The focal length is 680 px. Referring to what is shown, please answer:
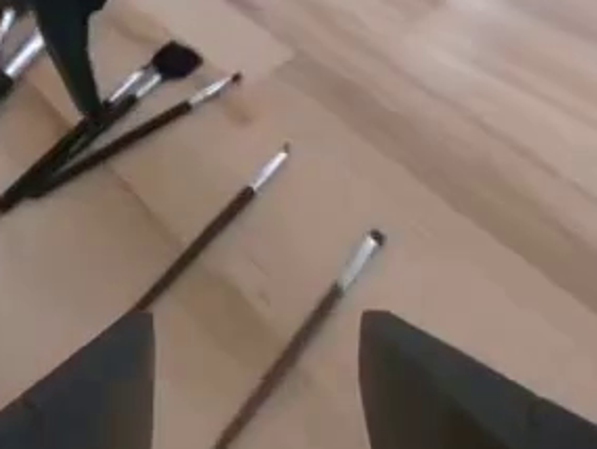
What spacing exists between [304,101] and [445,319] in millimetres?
152

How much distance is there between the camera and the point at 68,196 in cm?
35.6

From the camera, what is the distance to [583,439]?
71mm

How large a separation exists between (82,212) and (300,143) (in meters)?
0.123

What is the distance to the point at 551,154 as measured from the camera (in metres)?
0.360

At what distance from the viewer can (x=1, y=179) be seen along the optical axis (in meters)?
0.366

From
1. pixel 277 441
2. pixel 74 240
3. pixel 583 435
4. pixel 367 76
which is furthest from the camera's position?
pixel 367 76

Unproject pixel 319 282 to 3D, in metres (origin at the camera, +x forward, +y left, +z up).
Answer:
(0.319, -0.008, -0.027)

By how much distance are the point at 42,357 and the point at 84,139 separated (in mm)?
137

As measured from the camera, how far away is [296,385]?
0.951ft

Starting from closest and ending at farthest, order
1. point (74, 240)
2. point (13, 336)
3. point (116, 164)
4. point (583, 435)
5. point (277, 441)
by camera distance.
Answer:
point (583, 435) → point (277, 441) → point (13, 336) → point (74, 240) → point (116, 164)

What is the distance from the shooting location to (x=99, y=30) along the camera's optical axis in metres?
0.441

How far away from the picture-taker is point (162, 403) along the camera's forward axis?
285 mm

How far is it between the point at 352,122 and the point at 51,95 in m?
0.185

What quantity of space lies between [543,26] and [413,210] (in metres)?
0.158

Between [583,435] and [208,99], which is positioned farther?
[208,99]

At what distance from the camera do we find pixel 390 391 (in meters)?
0.096

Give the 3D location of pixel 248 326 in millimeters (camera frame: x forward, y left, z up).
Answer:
(307, 24, -46)

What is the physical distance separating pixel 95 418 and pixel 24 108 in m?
0.376

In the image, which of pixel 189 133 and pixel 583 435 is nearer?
pixel 583 435

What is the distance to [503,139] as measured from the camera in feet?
1.205

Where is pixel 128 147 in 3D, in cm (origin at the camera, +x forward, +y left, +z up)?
(37.5, 9.7, 4.3)
